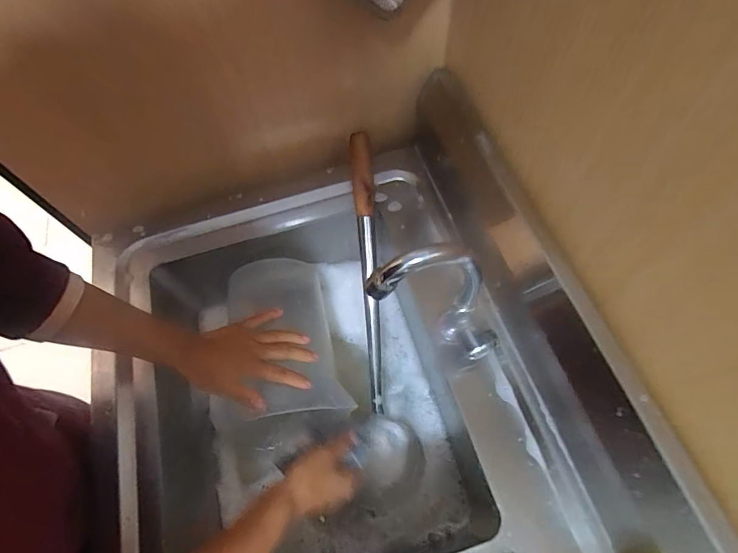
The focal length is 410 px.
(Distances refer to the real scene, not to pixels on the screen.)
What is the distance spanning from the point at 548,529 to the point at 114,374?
0.467 meters

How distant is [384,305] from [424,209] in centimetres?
16.9

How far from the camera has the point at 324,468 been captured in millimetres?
423

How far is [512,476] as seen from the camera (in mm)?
403

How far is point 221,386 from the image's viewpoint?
1.549 ft

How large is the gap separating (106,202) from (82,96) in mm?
133

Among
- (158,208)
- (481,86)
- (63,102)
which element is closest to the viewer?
(63,102)

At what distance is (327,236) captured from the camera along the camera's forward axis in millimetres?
593

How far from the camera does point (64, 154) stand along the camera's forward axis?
18.61 inches

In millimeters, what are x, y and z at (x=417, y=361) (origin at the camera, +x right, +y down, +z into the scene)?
(73, 127, 616)

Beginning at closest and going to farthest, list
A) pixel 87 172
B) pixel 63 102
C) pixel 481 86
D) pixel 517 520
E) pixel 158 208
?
1. pixel 517 520
2. pixel 63 102
3. pixel 87 172
4. pixel 158 208
5. pixel 481 86

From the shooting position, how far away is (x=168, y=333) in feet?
1.503

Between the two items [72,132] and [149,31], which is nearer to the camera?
[149,31]

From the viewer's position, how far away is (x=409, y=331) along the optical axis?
2.071 ft

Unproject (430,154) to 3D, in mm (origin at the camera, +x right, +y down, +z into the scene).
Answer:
(85, -170, 572)

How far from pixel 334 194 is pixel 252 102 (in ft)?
0.497

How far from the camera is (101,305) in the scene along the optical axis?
1.368 ft

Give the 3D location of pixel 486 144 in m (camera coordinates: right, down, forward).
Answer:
(0.124, -0.138, 0.434)

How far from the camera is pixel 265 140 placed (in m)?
0.530

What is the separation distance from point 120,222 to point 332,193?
0.280 metres

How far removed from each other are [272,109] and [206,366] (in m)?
0.313

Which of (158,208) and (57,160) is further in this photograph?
(158,208)

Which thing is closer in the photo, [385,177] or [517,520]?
[517,520]
